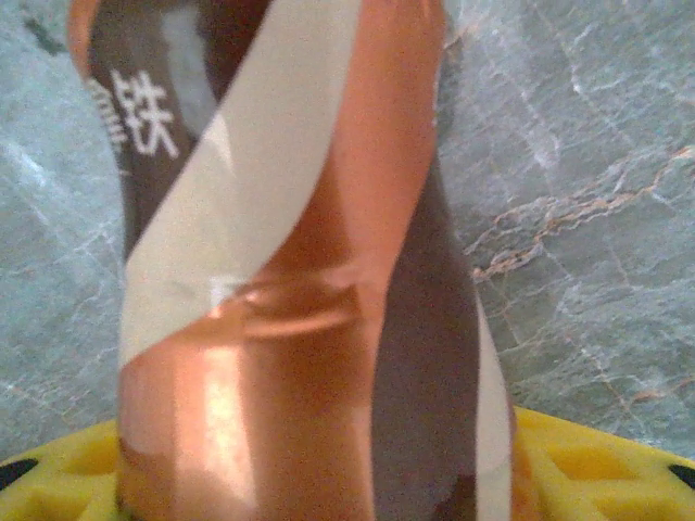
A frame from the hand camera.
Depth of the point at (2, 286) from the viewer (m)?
~0.086 metres
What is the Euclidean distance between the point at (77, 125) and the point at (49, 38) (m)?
~0.014 metres
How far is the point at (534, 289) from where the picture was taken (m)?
~0.083 metres
